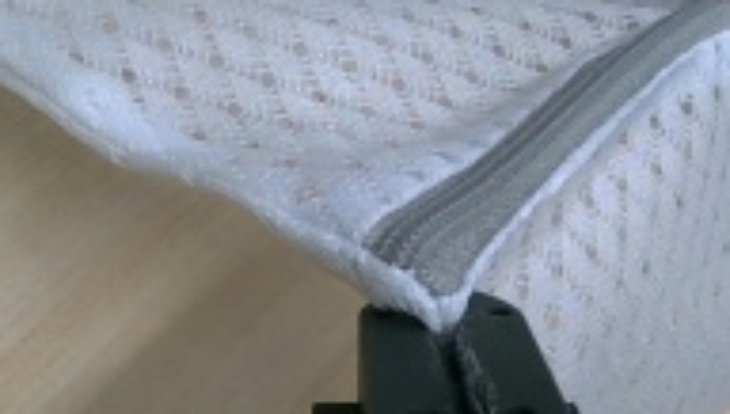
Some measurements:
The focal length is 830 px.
> At which pixel can you see the grey zipper, and how far away, in centimeters? (Use 'can't see it' if it's out of view.)
(545, 127), 13.4 centimetres
> distance the point at (9, 161) and the point at (192, 396)
Answer in centimeters.
5.0 centimetres.
